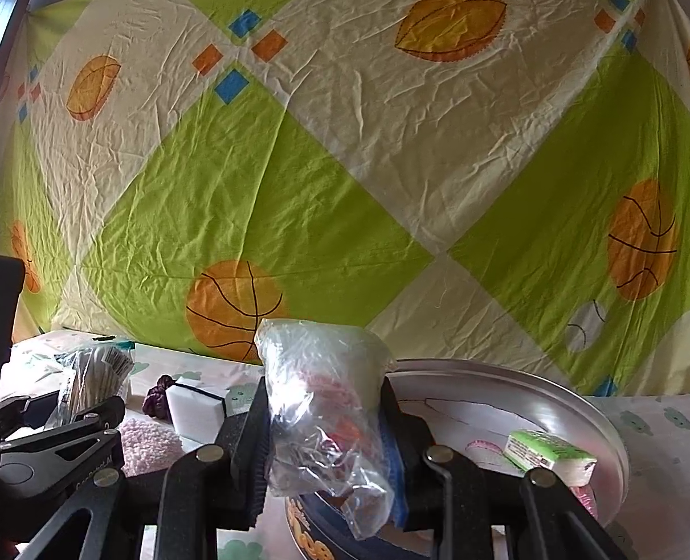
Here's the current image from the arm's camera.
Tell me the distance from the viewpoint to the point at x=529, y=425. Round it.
0.31 meters
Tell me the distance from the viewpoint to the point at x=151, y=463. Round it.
0.21 meters
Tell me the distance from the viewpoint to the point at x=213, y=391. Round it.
0.33 meters
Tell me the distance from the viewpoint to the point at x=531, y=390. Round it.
0.31 meters
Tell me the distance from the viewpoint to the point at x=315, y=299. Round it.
0.42 meters
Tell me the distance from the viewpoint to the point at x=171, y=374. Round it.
0.43 meters
